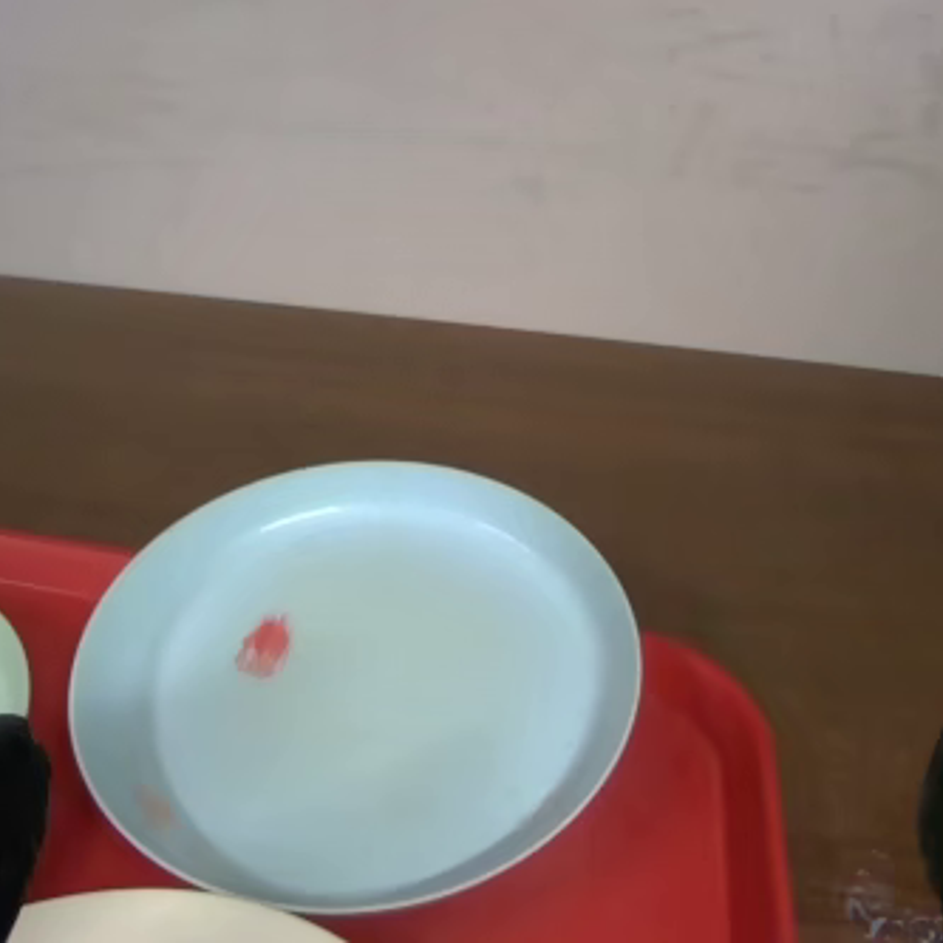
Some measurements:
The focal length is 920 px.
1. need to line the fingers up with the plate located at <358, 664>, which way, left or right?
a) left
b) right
a) left
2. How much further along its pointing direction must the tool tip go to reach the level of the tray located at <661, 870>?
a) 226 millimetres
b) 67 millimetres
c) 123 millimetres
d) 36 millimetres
c) 123 millimetres
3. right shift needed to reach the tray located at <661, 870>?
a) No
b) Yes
b) Yes
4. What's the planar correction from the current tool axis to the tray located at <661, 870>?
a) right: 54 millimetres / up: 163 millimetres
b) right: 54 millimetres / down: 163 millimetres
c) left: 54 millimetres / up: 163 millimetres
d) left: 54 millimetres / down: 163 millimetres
b) right: 54 millimetres / down: 163 millimetres
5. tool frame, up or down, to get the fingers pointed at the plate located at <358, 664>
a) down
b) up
a) down
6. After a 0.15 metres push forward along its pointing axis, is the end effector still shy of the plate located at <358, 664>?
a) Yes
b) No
a) Yes
